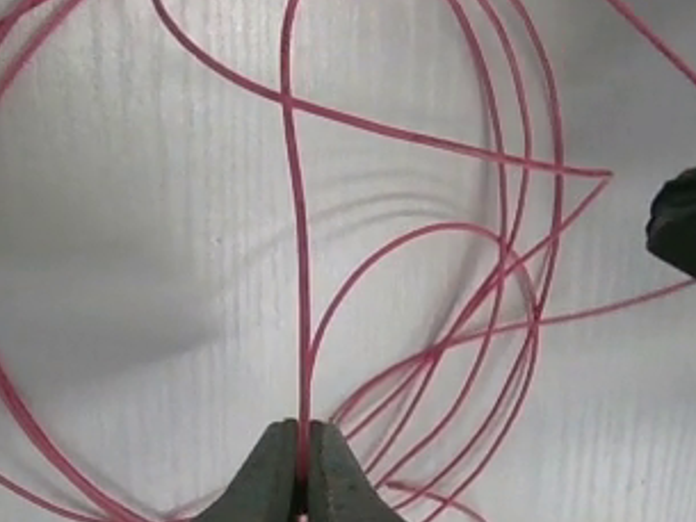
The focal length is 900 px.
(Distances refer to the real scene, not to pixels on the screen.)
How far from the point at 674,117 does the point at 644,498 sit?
0.330 ft

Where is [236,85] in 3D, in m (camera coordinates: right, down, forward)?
(-0.021, -0.030, 0.158)

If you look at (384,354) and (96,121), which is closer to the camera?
(96,121)

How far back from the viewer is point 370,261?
0.180m

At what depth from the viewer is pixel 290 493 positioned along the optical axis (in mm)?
105

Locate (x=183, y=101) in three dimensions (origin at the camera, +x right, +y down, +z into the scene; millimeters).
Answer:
(-30, -27, 155)

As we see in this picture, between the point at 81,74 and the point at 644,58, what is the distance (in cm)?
11.6

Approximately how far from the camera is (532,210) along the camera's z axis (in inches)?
7.58

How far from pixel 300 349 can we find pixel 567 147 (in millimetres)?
71

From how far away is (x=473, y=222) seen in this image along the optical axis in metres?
0.187

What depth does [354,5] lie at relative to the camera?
0.536 feet

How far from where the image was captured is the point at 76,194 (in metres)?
0.152

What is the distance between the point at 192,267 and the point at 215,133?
0.025 m

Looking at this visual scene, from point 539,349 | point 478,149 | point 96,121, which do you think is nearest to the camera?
point 96,121

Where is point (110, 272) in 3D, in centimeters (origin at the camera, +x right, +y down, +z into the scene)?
(-4.4, 0.2, 15.8)

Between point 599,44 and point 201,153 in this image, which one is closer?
point 201,153

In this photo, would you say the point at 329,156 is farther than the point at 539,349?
No

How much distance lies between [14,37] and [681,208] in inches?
4.58

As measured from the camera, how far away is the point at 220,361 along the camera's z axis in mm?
173

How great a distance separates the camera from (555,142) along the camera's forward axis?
0.190m

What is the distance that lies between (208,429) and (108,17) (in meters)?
0.080

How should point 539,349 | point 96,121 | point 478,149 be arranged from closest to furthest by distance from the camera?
point 96,121 < point 478,149 < point 539,349

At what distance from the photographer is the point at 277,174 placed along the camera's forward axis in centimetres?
16.6
